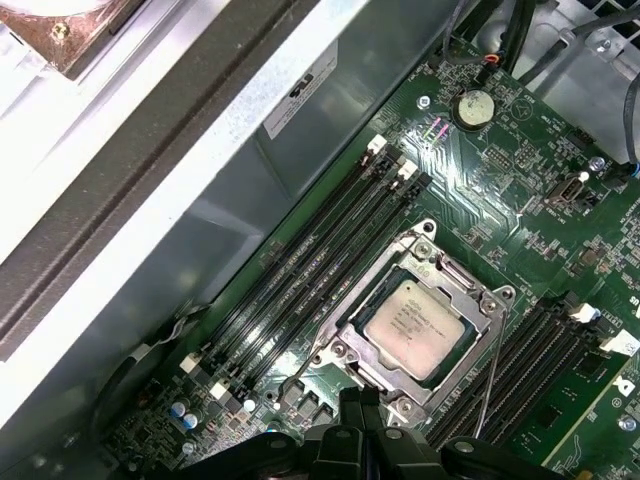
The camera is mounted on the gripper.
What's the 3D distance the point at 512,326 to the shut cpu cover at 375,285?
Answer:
Roughly 0.078 m.
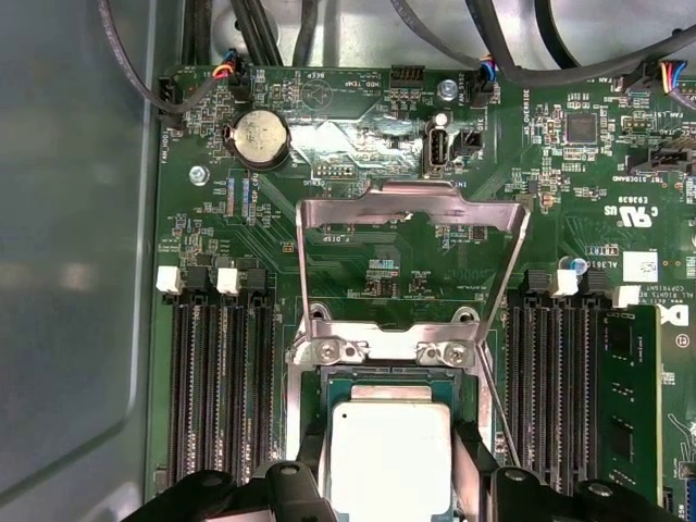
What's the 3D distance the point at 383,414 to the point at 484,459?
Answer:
Roughly 0.040 m.
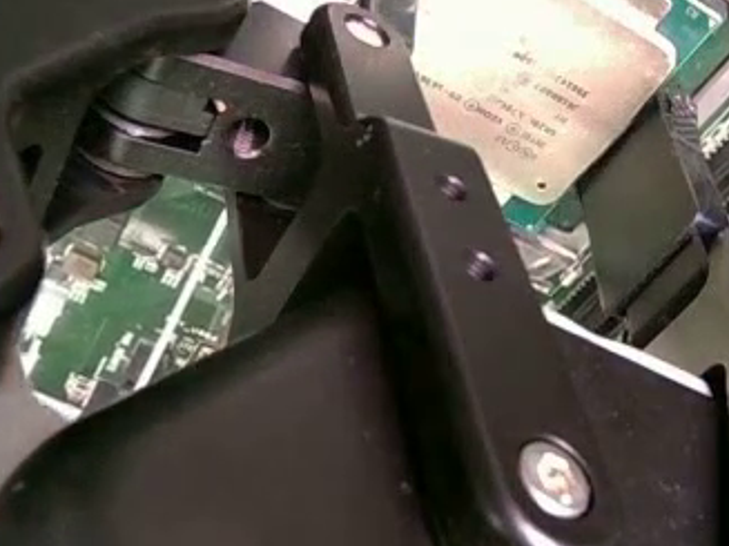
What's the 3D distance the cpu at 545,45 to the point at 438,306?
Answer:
Roughly 0.080 m.
